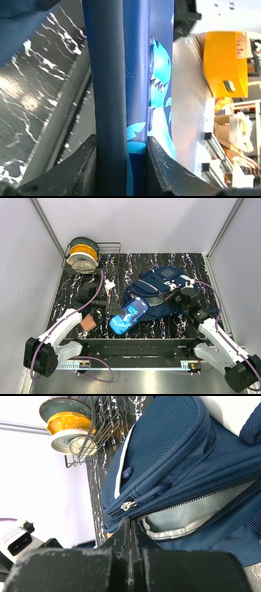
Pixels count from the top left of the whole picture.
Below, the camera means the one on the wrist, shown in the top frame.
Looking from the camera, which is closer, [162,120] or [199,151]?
[162,120]

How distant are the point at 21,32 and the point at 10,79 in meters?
0.09

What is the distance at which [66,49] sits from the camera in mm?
406

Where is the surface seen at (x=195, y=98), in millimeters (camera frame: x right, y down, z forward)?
(211, 1, 848)

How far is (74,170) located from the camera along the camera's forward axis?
89 millimetres

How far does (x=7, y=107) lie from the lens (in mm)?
306

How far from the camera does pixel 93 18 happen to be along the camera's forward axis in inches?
4.36

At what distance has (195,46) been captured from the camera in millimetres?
929

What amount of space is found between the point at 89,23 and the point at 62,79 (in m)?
0.29

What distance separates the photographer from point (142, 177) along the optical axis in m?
0.13

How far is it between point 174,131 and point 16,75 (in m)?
0.46

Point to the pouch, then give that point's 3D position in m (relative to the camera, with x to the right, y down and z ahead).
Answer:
(134, 64), at (0.002, -0.017, 0.129)

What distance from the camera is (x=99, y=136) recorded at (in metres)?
0.12

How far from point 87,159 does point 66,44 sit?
33.5 cm

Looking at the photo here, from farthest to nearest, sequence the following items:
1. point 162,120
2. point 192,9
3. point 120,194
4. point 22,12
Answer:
1. point 192,9
2. point 22,12
3. point 162,120
4. point 120,194

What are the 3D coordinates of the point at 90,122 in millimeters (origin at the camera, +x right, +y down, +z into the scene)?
(-65, 40, 421)

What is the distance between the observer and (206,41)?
98.5 centimetres
